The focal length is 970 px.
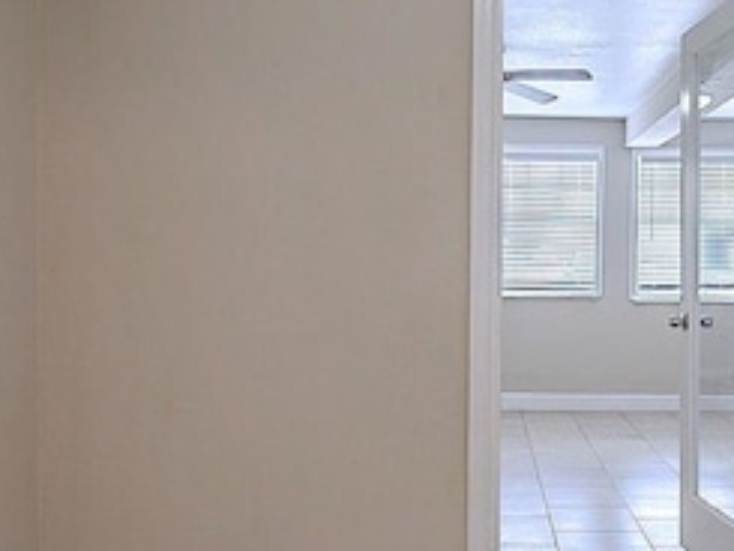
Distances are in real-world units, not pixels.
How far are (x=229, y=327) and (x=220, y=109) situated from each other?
60 centimetres

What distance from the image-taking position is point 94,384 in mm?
2796

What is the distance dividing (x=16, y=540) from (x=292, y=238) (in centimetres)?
107

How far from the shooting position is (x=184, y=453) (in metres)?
2.77

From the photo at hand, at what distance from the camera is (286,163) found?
272cm

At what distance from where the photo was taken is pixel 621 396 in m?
7.90

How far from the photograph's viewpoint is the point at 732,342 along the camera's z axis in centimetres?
327

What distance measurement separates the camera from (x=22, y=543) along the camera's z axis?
2729 mm

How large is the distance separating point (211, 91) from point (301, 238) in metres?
0.47

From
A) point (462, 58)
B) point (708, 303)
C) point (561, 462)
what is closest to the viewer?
point (462, 58)

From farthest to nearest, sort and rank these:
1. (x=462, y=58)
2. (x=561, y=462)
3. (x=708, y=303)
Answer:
(x=561, y=462), (x=708, y=303), (x=462, y=58)

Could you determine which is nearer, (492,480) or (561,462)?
(492,480)

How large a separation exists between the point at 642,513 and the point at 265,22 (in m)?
2.99

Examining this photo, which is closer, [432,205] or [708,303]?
[432,205]

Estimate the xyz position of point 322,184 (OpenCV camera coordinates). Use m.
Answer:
(-0.11, -0.25, 2.72)

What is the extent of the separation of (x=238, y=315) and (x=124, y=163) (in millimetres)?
521

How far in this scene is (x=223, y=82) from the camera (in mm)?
2738

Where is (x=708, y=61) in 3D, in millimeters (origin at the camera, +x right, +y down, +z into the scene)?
(1262, -791, 3460)

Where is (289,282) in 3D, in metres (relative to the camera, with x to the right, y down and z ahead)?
(-0.20, 0.02, 2.73)

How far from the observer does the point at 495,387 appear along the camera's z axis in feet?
8.73

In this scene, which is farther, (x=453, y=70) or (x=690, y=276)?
(x=690, y=276)

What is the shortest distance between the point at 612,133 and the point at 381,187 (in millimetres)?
5756

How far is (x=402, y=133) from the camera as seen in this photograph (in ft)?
8.83
